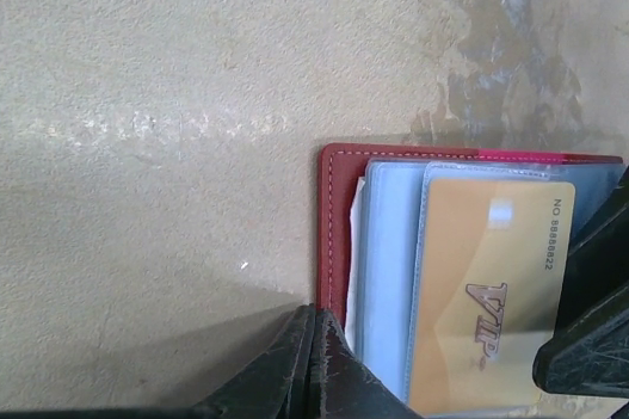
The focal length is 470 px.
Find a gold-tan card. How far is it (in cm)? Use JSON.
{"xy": [495, 239], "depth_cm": 15.5}
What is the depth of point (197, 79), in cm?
12.4
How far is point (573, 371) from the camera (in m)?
0.135
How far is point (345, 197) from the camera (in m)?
0.149
